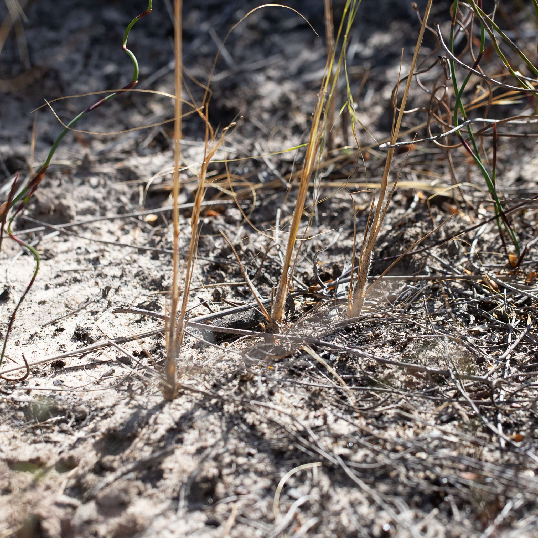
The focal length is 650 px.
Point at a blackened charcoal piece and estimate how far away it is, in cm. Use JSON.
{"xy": [244, 322], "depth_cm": 33.1}
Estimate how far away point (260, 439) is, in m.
0.273
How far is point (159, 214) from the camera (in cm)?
43.6
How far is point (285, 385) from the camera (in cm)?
29.3
